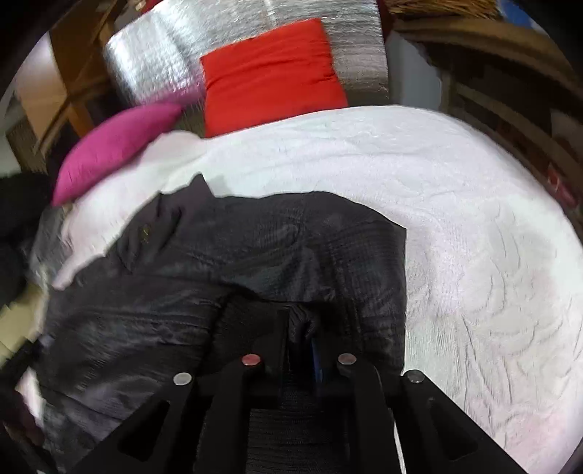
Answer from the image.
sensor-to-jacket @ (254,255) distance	16 cm
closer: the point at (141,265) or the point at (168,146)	the point at (141,265)
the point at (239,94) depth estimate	47 cm
